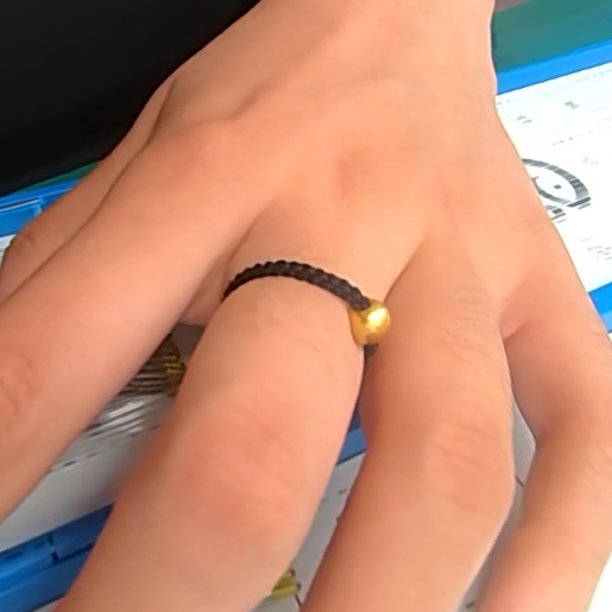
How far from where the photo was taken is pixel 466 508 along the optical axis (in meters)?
0.08

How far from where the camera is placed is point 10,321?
8.1 cm

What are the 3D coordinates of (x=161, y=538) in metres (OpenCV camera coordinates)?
(-0.014, 0.021, 0.066)

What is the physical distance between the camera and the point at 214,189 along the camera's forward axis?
0.09 m

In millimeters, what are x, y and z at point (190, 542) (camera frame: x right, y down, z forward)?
(-11, 21, 66)

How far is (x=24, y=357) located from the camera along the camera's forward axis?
79 mm

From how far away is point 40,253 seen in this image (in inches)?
4.51

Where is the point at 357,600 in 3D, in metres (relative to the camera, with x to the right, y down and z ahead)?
(0.005, 0.029, 0.076)

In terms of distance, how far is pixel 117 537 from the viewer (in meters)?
0.07

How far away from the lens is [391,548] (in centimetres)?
7.5

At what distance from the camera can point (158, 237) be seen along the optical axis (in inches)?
3.53

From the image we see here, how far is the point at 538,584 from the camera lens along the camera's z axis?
0.305ft
